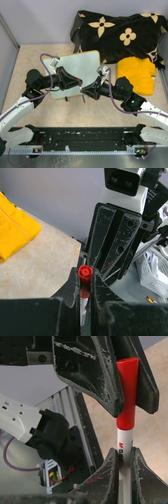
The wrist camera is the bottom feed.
At what distance from the camera does the white barrel near (125, 447) appear?
(1) 5.1 inches (2) 10.9 inches (3) 2.4 inches
-> (1)
If I drew a straight line from the surface at (9, 445) to the white barrel near (125, 447), how long would it be?
(1) 46.2 inches (2) 27.2 inches (3) 16.1 inches
-> (2)
Camera distance of the surface at (67, 487)?
(1) 20.4 inches (2) 34.3 inches (3) 7.2 inches (4) 12.2 inches
-> (1)
What depth does the camera see the cap near (126, 391) at?
(1) 2.9 inches (2) 4.6 inches
-> (2)
Estimate the true distance between the surface at (18, 486) and the cap near (126, 391).
(1) 22.8 inches (2) 46.5 inches
-> (1)
Figure out the depth difference between the surface at (42, 345) and the closer surface at (112, 384)
(1) 0.2 inches (2) 2.3 inches (3) 0.5 inches (4) 1.0 inches
-> (2)
